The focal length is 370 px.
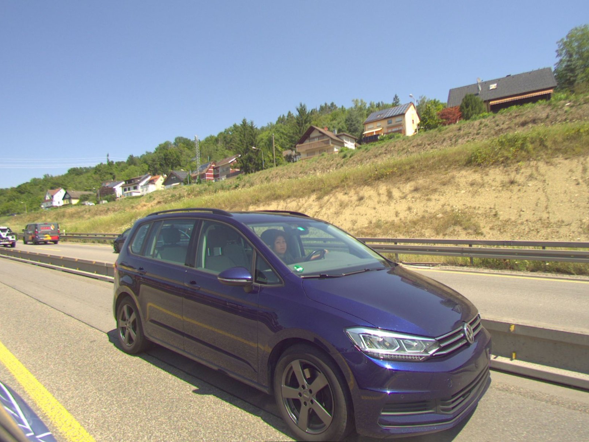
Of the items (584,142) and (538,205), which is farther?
(584,142)

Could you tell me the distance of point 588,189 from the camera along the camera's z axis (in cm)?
1491

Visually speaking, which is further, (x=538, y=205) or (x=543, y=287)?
(x=538, y=205)

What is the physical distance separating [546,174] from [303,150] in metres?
60.4

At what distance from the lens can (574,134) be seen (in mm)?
18279

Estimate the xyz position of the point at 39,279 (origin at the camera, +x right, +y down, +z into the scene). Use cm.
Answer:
(-735, 165, 1082)

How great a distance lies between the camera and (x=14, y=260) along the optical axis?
1735 centimetres

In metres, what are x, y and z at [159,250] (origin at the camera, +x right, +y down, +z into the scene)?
(-1.92, 0.41, 5.28)

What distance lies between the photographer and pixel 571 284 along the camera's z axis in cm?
836

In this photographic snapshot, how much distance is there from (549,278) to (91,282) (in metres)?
12.1

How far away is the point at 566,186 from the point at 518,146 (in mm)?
4652

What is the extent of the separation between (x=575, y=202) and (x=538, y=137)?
21.2 ft

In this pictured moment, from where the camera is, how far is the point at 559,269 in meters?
10.00

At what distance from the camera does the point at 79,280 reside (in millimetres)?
10502

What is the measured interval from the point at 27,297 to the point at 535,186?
62.2 feet

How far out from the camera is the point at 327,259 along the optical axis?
4296 millimetres

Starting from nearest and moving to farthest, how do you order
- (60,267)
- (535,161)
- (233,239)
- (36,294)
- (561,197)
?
(233,239) → (36,294) → (60,267) → (561,197) → (535,161)

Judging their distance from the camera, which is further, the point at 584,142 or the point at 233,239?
the point at 584,142

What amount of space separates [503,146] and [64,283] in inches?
834

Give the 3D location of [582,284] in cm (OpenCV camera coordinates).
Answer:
(681, 146, 850)

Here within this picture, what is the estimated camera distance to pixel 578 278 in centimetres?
896

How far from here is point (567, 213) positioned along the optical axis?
47.0 feet

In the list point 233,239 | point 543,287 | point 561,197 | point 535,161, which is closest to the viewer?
point 233,239
